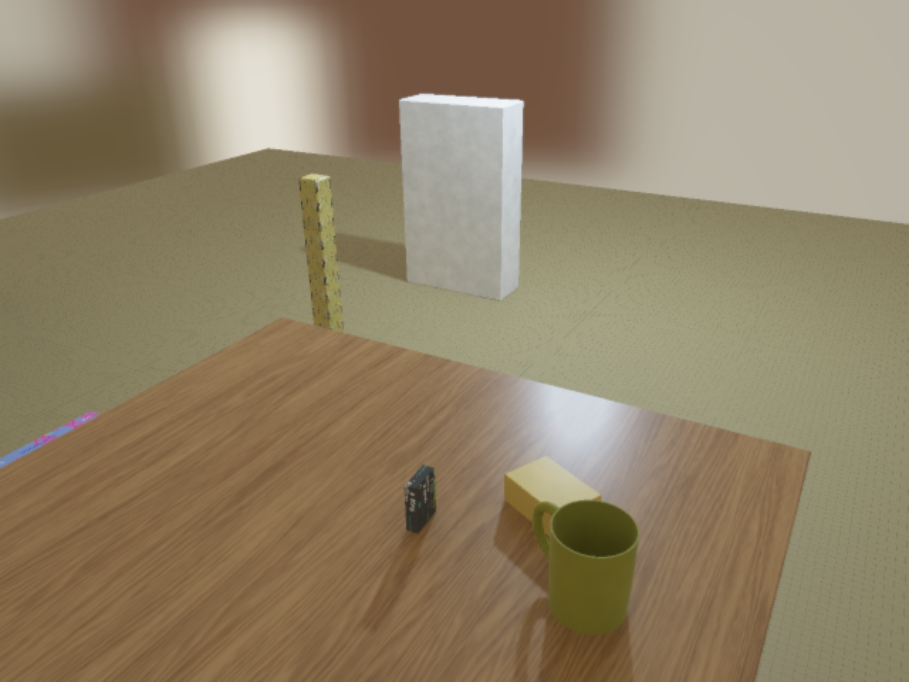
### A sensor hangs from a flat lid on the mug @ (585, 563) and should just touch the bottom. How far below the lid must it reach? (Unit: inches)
Around 3.3 inches

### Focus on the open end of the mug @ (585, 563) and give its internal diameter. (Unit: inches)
Around 2.8 inches

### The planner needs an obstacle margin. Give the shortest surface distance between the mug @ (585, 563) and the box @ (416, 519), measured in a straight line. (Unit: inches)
Around 4.5 inches

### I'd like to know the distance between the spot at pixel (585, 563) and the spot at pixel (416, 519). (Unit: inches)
Around 8.0 inches

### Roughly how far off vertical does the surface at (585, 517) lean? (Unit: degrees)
Around 1 degree

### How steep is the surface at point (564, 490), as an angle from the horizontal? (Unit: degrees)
Around 0 degrees

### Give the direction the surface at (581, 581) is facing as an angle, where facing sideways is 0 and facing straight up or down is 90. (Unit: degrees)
Around 1 degree

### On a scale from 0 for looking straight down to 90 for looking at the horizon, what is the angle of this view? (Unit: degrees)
Around 64 degrees

